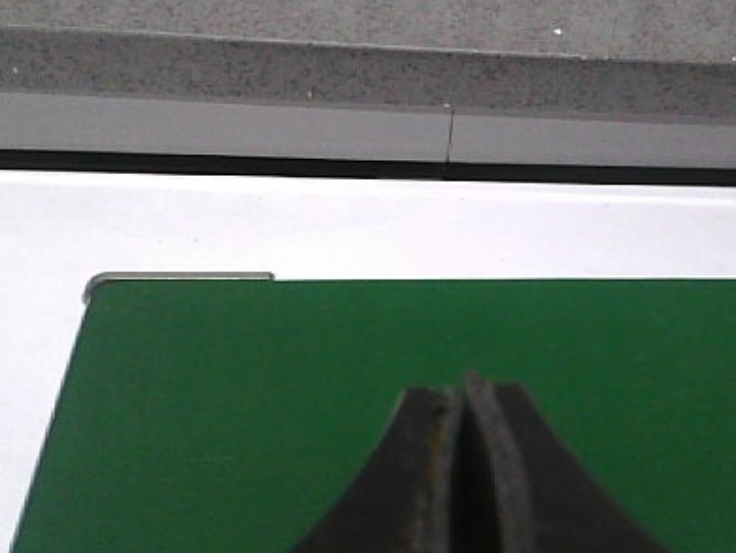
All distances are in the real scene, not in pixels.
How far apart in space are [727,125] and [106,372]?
41.9 cm

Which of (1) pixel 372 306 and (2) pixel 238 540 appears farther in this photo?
(1) pixel 372 306

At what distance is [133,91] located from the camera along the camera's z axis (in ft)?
1.86

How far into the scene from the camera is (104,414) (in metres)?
0.36

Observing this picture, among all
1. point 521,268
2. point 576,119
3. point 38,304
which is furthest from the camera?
point 576,119

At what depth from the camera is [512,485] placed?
91 millimetres

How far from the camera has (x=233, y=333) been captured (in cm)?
39.8

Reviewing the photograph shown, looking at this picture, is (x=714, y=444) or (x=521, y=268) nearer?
(x=714, y=444)

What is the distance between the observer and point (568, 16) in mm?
589

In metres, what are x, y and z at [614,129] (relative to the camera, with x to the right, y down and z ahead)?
(0.161, -0.096, 0.591)

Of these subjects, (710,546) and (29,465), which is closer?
(710,546)

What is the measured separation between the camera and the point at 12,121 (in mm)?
588

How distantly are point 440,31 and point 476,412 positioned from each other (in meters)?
0.48

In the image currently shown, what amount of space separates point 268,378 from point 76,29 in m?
0.27

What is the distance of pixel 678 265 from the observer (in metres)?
0.55

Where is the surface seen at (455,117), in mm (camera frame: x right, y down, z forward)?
(56, -101, 585)

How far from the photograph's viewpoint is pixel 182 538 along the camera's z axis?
32.3cm

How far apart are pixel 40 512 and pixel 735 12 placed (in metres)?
0.52

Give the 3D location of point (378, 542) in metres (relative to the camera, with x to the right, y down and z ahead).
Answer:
(0.001, 0.022, 0.080)

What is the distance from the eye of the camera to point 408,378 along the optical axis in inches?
14.99

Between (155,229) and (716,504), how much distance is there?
355 mm

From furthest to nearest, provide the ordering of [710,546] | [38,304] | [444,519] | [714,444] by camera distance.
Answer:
[38,304] > [714,444] > [710,546] > [444,519]

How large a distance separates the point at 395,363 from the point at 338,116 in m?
0.24
